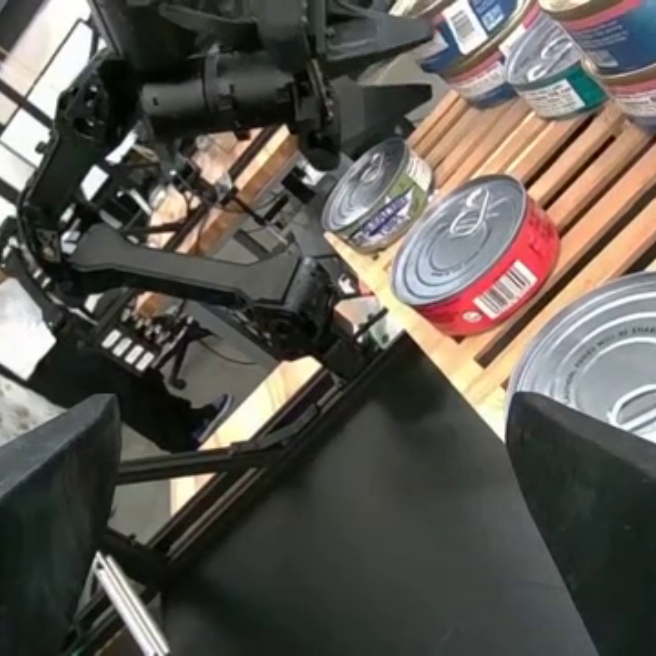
Aligning the fingers with the blue tin at (x=629, y=33), as seen in the wrist camera, takes a vertical move of 8.3cm up.
The straight-line distance between the gripper tips and the large silver-lidded can at (x=378, y=199) is 33.3cm.
In the pointing direction, the distance still to close between the jaws and the blue tin at (x=629, y=33) is 17.6cm.
